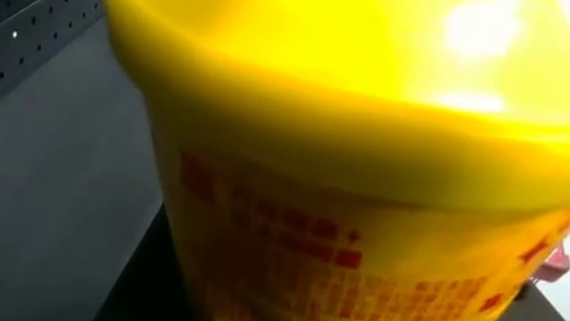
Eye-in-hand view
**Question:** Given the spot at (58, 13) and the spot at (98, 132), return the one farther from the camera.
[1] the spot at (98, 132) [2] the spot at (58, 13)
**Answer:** 2

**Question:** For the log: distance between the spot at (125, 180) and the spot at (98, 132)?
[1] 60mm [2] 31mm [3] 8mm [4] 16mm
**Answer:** 1

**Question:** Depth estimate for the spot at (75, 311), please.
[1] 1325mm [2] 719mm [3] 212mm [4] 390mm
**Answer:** 3

